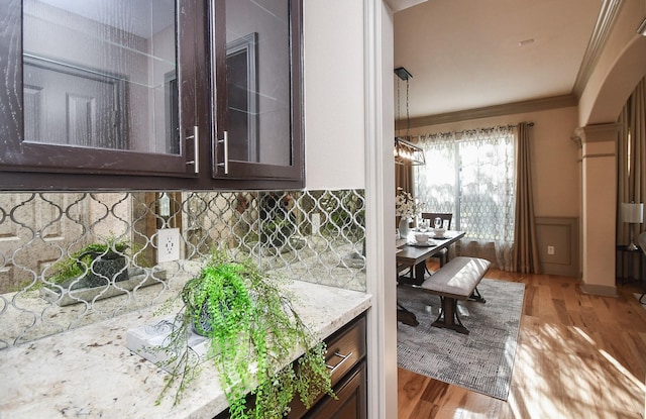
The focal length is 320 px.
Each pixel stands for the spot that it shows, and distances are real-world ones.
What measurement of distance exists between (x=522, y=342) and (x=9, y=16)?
350 centimetres

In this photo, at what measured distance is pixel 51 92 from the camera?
70 centimetres

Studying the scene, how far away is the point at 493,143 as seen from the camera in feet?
17.4

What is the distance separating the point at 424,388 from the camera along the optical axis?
7.08ft

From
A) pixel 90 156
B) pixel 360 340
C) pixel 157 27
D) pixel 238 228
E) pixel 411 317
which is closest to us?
pixel 90 156

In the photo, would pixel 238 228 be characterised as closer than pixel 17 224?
No

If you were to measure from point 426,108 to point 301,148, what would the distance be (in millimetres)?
4590

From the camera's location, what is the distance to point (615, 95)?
3.30m

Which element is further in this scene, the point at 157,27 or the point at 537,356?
the point at 537,356

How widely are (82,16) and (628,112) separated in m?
6.08

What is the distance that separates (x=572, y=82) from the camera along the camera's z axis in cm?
420

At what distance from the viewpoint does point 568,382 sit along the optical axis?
7.18ft

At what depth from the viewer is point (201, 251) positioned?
4.51ft

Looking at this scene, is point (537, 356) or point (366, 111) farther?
point (537, 356)

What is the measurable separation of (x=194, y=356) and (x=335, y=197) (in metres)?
0.82

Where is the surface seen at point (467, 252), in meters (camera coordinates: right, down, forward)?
(2.51, 0.75, 5.54)

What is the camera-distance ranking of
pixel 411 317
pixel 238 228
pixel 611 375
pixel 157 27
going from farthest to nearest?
pixel 411 317 > pixel 611 375 > pixel 238 228 > pixel 157 27

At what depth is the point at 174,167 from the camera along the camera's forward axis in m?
0.87

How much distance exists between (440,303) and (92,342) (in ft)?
11.4

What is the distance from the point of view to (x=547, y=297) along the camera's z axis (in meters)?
3.90

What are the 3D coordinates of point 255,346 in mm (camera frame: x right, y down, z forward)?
(-161, 329, 764)

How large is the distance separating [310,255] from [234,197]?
46 cm

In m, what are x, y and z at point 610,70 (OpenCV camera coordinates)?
(2.60, -1.26, 2.88)
